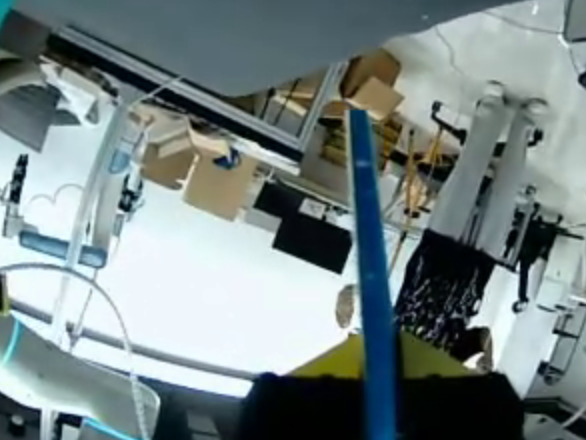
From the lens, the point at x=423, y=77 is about 200 cm away.
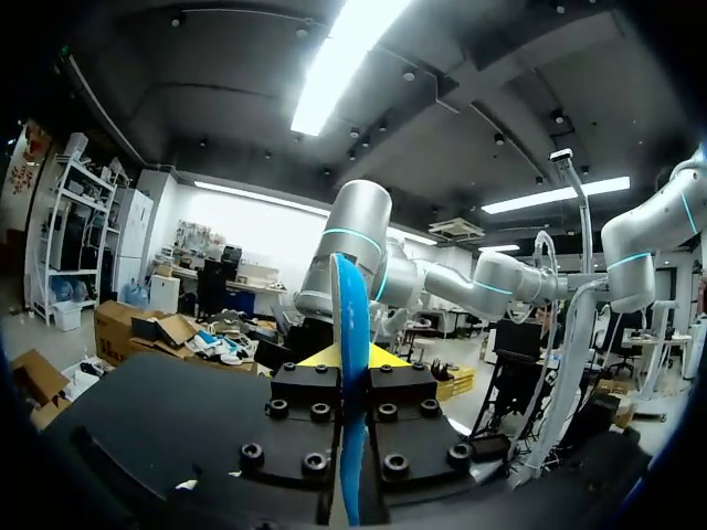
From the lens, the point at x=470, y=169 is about 367 cm away.
